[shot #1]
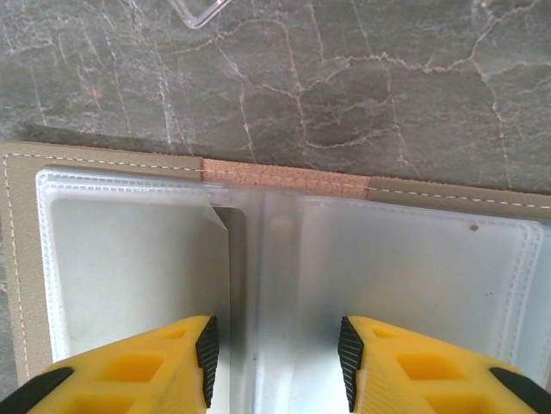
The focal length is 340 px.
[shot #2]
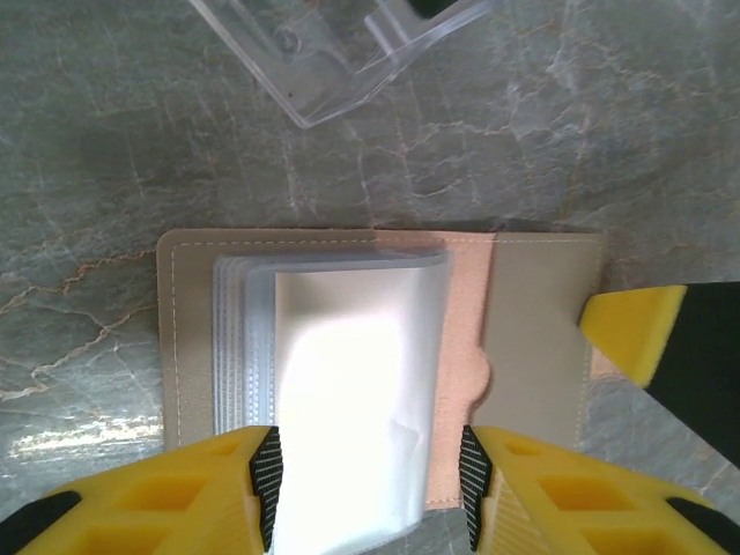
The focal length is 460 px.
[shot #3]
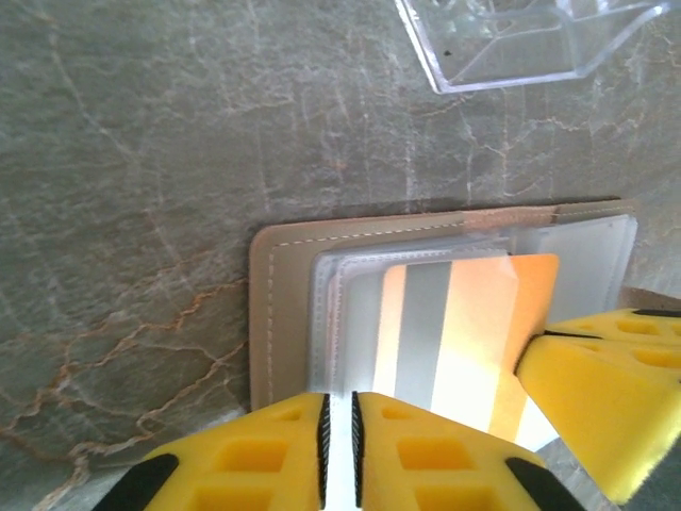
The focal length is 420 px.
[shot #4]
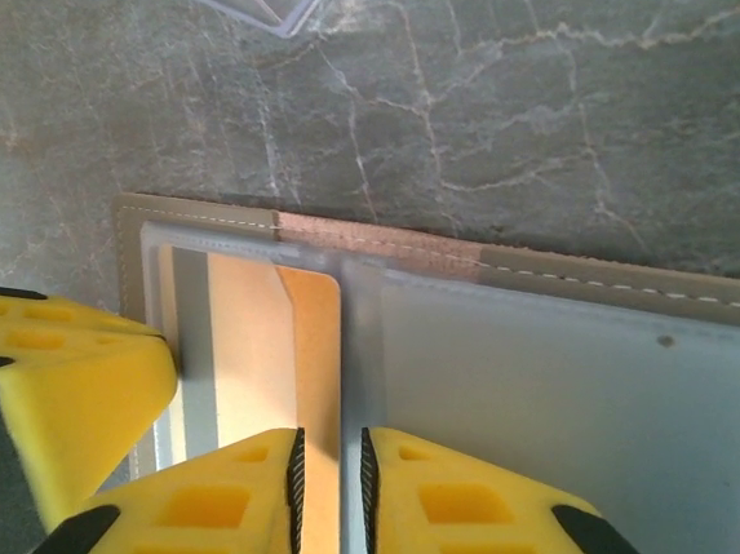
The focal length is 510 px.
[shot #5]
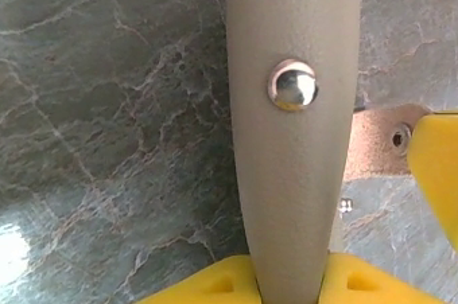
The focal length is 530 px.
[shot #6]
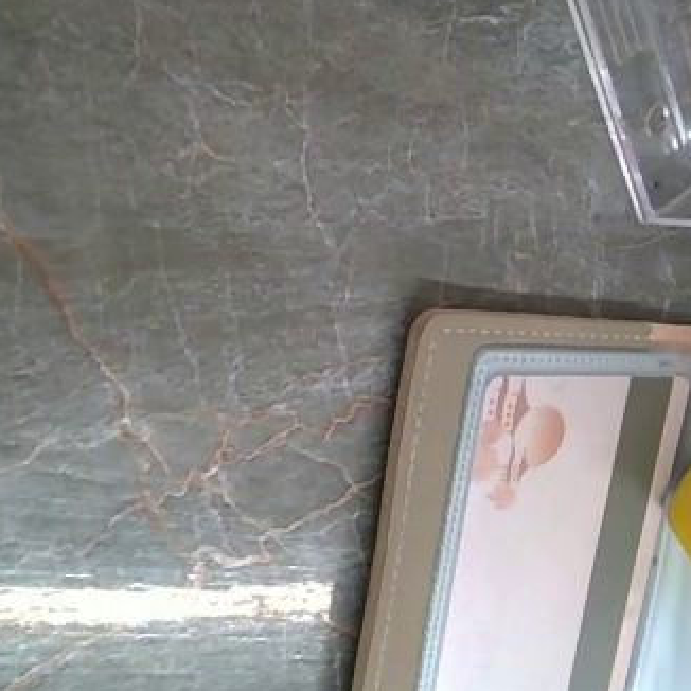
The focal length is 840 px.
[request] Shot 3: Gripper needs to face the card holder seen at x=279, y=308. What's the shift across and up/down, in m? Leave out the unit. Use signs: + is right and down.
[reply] (-0.013, -0.022)
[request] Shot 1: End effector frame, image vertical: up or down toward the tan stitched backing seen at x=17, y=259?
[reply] up
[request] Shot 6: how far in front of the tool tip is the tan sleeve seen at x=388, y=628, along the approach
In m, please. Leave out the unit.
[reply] 0.050
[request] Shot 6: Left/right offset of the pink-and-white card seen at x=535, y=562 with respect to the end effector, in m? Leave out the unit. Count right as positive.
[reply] 0.030
